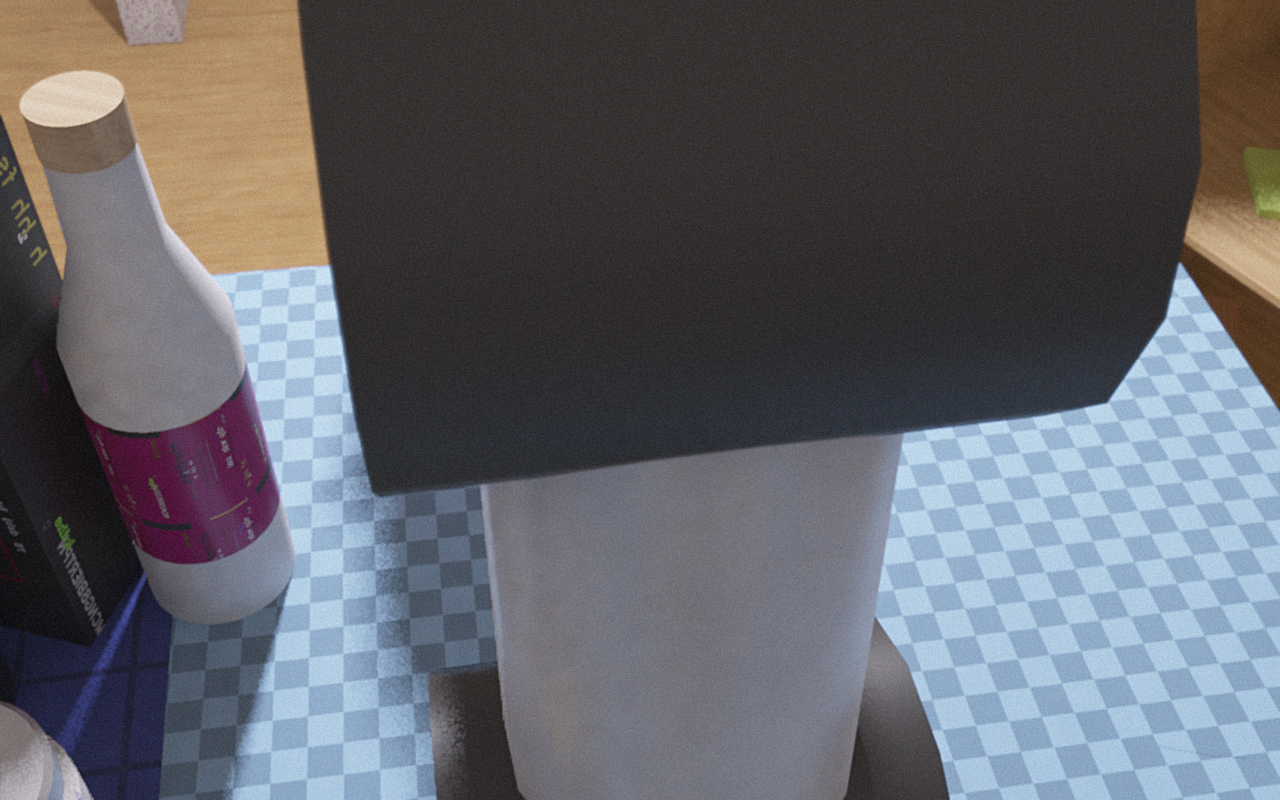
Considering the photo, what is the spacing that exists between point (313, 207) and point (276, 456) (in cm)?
147.9

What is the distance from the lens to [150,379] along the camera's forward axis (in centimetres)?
45.6

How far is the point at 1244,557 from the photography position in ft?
1.937

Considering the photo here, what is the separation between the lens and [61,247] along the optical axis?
1951mm

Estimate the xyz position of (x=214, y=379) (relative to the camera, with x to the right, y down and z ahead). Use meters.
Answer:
(-0.148, -0.007, 0.474)

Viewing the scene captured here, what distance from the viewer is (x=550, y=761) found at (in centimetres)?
28.2

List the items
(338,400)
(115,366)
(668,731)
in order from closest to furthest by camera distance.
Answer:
(668,731) → (115,366) → (338,400)

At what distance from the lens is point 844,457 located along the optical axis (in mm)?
224

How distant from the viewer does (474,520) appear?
0.596 meters

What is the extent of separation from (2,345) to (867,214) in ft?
1.203

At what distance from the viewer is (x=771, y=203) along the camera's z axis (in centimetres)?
17.4

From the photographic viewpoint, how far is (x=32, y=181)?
205.8cm

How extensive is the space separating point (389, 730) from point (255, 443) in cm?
12.1

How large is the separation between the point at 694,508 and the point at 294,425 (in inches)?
17.55

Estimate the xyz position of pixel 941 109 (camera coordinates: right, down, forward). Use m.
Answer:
(0.039, -0.038, 0.176)

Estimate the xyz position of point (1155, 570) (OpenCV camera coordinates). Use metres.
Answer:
(0.222, 0.073, 0.585)

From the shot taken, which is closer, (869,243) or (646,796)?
(869,243)

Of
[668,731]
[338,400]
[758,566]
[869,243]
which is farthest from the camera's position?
[338,400]

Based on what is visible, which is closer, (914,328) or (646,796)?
(914,328)

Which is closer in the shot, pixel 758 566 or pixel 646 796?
pixel 758 566

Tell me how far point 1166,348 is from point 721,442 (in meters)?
0.542

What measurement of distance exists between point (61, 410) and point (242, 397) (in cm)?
6.6

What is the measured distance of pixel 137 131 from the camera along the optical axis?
2.154m
